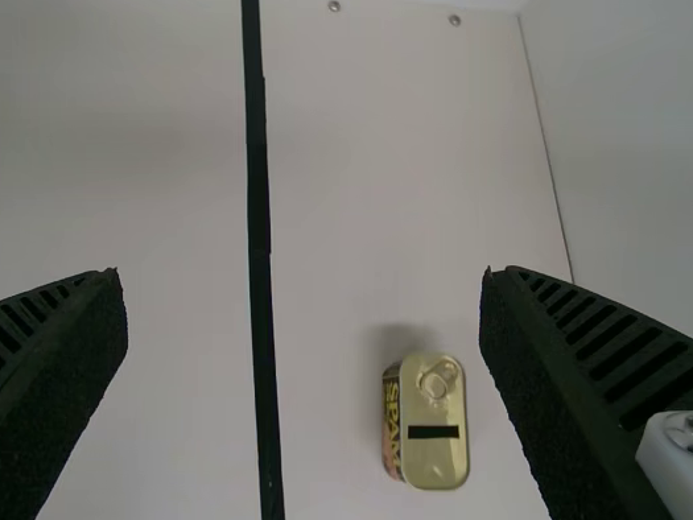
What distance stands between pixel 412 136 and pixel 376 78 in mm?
72

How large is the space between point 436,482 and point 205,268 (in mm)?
247

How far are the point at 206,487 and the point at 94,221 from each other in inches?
9.02

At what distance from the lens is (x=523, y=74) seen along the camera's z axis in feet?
1.909

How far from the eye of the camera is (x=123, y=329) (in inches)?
4.59

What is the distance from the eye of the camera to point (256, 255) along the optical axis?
1.467 feet

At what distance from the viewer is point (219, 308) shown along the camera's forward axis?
42.8 centimetres

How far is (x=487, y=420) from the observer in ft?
1.514

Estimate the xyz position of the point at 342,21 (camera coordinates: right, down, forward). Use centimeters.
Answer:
(-0.4, -25.0, 53.8)

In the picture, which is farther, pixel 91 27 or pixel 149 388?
pixel 91 27

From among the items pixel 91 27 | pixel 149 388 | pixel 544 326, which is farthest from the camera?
pixel 91 27

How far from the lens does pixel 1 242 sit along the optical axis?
0.398 m

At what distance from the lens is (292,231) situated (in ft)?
1.514

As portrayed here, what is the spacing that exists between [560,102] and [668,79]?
0.130 metres

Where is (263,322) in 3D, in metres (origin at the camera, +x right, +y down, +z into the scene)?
(-0.069, 0.052, 0.433)

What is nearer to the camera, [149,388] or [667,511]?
[667,511]

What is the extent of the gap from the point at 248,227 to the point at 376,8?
290 millimetres

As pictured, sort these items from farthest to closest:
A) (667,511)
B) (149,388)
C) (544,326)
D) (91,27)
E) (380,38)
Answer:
(380,38), (91,27), (149,388), (544,326), (667,511)

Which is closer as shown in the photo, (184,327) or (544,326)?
(544,326)

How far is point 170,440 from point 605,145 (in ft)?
1.502

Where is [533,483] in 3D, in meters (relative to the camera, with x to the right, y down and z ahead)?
(0.164, 0.196, 0.457)

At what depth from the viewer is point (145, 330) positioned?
40.8 cm

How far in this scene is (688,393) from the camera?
74 mm
